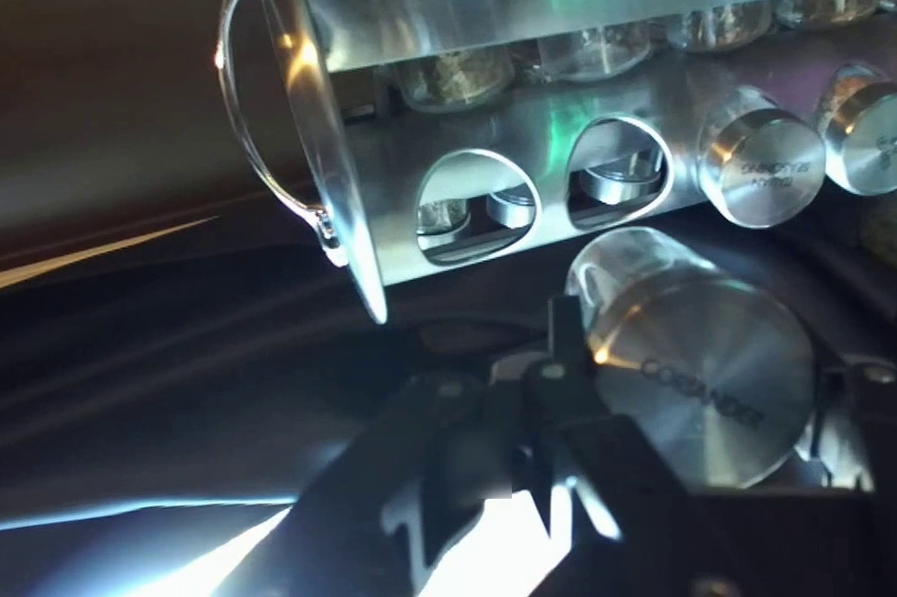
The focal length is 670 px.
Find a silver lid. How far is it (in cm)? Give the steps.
Location: (762, 168)
Opposite edges: (716, 207), (810, 129)
Size in pixels = sqrt((810 - 716)**2 + (207 - 129)**2) = 122 px
True size ~ 4.4 cm
Distance = focal length * true size / size in pixels = 670 * 4.4 / 122 = 24.2 cm
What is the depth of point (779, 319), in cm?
13.7
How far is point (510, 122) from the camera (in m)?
0.248
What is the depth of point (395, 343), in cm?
45.5
